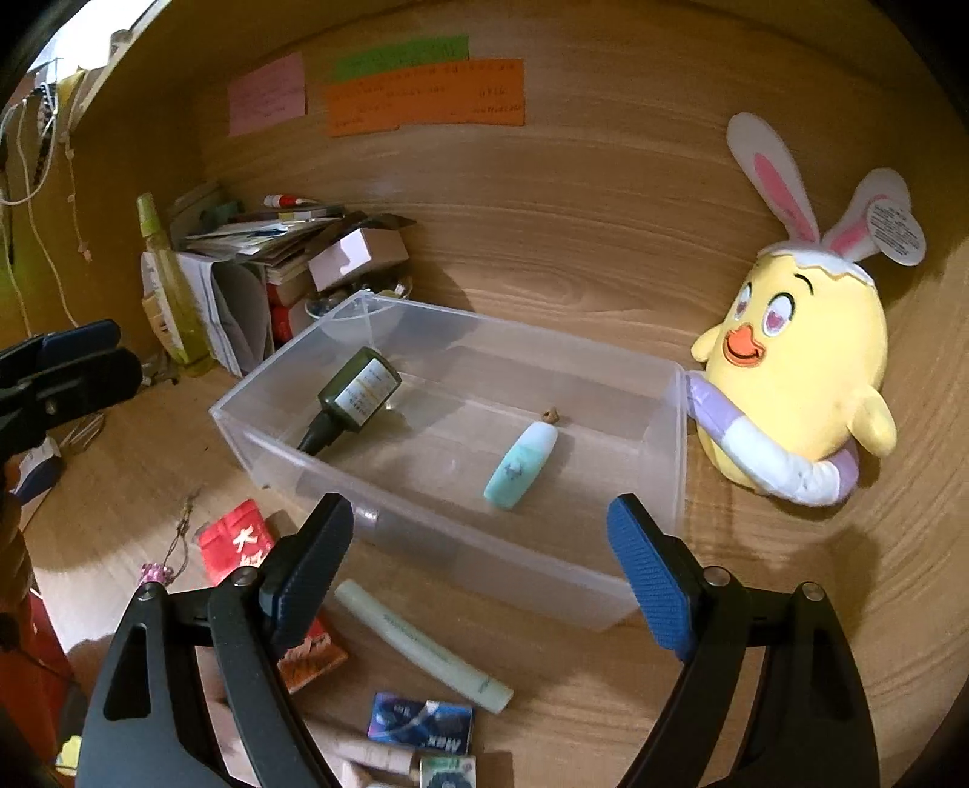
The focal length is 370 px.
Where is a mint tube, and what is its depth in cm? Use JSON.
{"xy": [521, 465], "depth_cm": 23.5}
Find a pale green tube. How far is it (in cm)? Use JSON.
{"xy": [424, 646], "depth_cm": 15.3}
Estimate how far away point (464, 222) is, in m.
0.326
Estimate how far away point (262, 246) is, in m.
0.263
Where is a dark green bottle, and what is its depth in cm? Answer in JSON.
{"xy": [358, 394], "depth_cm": 25.0}
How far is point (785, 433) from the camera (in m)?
0.159
